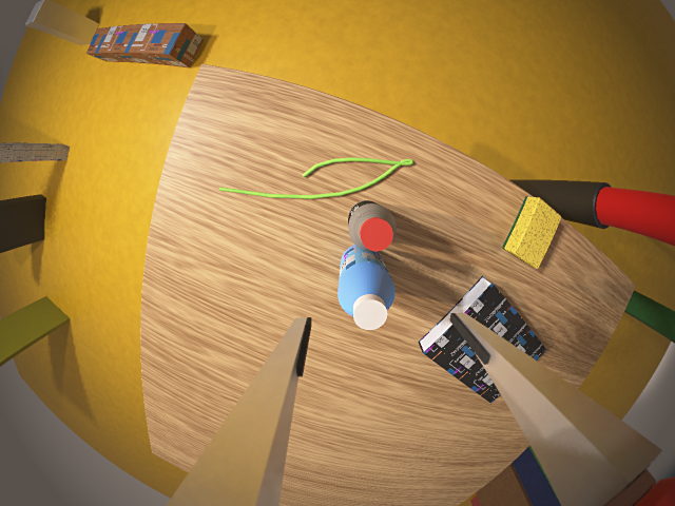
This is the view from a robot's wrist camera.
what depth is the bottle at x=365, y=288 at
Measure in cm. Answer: It's about 25.2 centimeters away.
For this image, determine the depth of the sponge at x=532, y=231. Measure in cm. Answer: Its depth is about 33.0 centimeters.
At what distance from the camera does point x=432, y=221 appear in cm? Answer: About 37.2 centimeters from the camera.
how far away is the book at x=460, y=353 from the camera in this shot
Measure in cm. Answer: Looks like 38.5 centimeters.
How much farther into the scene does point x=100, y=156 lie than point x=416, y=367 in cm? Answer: It's 72.5 centimeters deeper.
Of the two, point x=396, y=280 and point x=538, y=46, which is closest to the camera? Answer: Looks like point x=396, y=280.
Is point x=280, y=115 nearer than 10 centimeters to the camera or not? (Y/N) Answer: N
